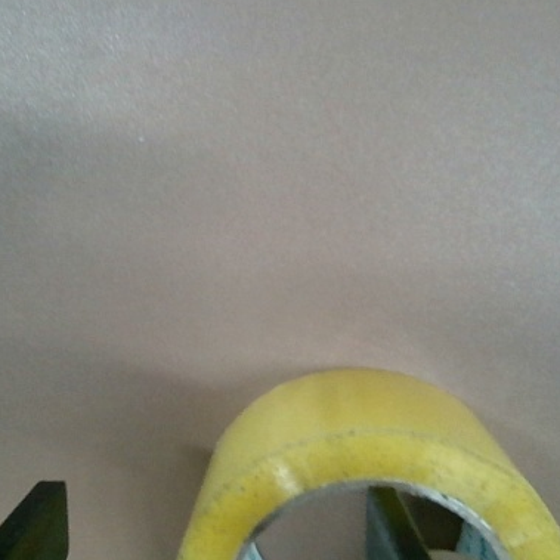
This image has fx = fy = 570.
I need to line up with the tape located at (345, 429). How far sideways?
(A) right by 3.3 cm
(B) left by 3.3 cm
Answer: A
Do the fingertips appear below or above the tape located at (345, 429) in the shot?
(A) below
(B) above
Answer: A
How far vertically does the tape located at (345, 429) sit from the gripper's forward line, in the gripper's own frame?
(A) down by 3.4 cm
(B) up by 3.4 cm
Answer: B
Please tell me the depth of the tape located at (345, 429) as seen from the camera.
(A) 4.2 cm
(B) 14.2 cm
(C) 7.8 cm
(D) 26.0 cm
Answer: B
